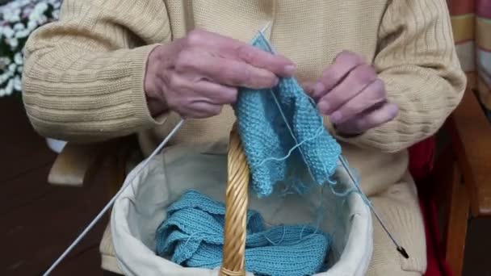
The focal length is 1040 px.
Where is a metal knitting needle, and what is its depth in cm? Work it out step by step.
Location: (354, 181)
Edges: (262, 31), (407, 258)
Size in pixels = √((407 - 262)² + (258 - 31)²) = 269 px
Actual size ≈ 31.0 cm
Distance = focal length · actual size / size in pixels = 1040 · 31.0 / 269 = 119.9 cm
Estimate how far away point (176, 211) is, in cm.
122.2
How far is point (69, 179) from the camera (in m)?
1.296
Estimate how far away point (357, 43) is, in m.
1.337
